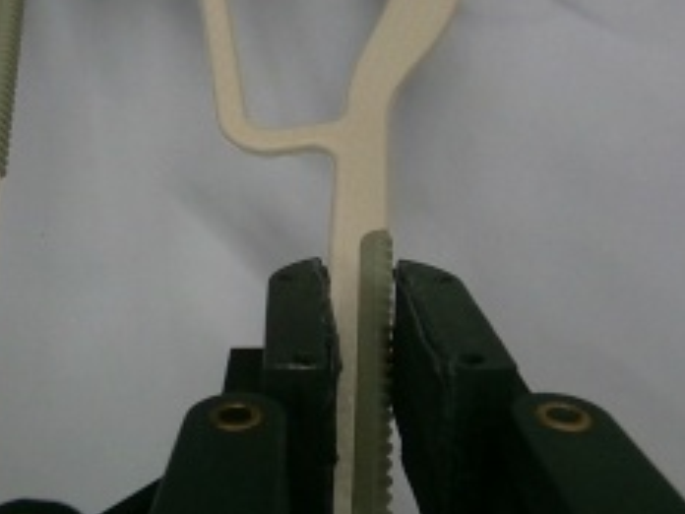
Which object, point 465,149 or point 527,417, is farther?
point 465,149

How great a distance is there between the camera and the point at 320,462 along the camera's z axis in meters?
0.07

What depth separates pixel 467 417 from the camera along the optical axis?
0.231ft

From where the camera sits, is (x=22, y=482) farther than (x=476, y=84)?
No

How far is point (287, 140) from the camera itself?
120 millimetres

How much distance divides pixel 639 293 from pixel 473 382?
4.24 inches

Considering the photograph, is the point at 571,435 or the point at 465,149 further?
the point at 465,149

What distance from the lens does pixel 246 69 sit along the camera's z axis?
0.18 meters

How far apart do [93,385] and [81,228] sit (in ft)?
0.13

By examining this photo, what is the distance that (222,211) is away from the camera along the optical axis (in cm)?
16.3

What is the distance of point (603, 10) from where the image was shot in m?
0.20

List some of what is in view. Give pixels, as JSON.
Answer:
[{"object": "hanger", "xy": [403, 39]}]

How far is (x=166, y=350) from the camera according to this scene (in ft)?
0.48

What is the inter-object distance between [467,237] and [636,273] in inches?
1.65

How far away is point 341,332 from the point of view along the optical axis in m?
0.09

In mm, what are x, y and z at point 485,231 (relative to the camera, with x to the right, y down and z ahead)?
(36, -6, 165)

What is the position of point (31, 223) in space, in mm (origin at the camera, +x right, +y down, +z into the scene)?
(-79, -9, 158)

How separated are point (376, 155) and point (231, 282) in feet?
0.21
